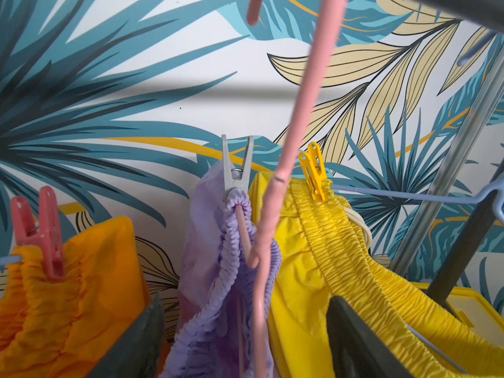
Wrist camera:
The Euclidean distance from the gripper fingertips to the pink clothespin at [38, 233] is 5.0 in.
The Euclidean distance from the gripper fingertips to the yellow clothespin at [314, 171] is 6.8 in.
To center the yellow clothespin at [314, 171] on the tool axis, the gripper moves 2.7 in to the right and 1.1 in down.
